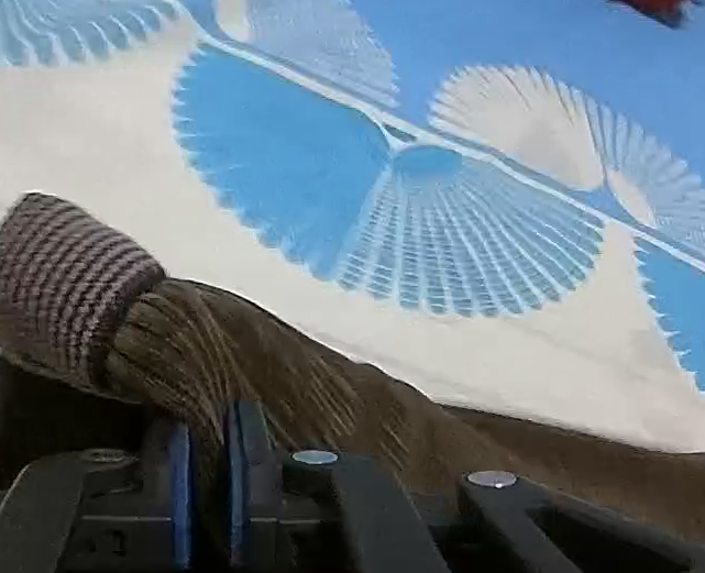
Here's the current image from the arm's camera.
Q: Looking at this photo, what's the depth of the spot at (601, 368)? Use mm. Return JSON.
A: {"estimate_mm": 406}
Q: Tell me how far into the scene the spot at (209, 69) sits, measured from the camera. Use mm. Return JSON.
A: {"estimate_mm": 455}
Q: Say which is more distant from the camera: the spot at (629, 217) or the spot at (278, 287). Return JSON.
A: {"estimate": "spot at (629, 217)"}
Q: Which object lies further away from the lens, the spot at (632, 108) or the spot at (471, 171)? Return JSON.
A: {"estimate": "spot at (632, 108)"}
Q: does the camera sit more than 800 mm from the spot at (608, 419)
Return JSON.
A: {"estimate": false}
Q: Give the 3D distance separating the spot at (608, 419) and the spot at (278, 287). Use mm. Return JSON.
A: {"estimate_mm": 173}
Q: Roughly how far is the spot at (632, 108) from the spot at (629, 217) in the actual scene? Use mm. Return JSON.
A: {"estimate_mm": 163}
